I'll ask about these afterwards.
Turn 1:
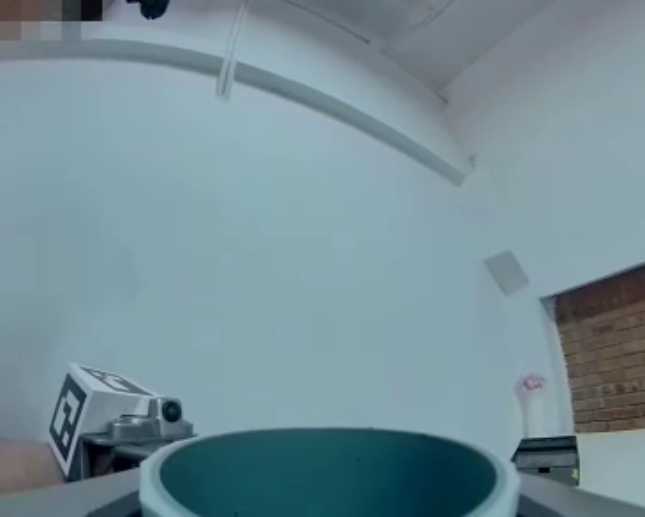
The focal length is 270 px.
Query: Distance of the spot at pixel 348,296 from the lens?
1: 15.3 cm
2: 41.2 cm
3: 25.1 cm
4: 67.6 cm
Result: 4
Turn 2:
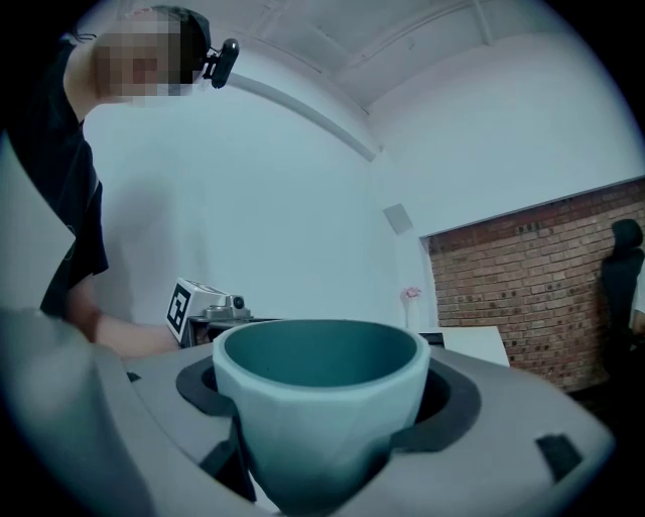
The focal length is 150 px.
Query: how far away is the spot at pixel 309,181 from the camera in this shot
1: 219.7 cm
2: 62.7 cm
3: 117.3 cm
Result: 2
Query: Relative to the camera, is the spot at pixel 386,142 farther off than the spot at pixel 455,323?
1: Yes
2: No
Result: 1
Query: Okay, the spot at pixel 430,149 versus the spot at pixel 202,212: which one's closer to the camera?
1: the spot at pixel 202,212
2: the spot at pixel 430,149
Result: 1
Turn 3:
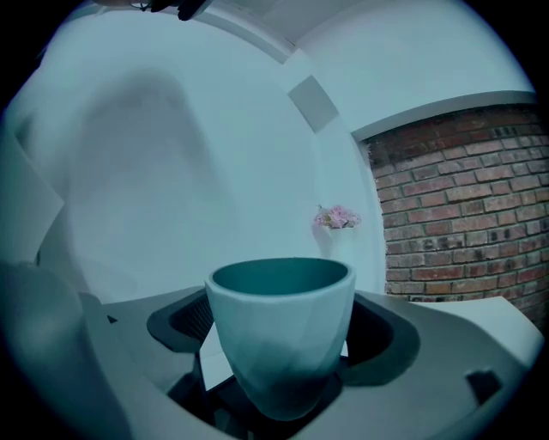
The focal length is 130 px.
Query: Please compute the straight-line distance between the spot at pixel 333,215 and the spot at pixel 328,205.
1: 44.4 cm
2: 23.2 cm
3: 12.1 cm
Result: 3
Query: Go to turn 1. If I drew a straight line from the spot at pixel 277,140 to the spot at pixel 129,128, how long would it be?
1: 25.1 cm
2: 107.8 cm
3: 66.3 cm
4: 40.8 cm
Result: 4
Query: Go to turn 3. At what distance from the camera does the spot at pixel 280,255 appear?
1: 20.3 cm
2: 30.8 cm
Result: 2
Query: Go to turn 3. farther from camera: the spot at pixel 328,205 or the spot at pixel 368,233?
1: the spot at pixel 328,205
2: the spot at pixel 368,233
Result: 1
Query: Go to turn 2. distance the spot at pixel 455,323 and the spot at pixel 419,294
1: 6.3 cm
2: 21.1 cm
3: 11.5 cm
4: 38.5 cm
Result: 4
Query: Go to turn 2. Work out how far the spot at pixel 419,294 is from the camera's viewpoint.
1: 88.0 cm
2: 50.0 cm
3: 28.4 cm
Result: 1
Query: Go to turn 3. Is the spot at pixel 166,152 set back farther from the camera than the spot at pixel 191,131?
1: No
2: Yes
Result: 1
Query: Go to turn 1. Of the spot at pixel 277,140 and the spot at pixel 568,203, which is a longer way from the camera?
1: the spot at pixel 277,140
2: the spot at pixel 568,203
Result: 2
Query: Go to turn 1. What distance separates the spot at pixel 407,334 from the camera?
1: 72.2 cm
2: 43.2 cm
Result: 1
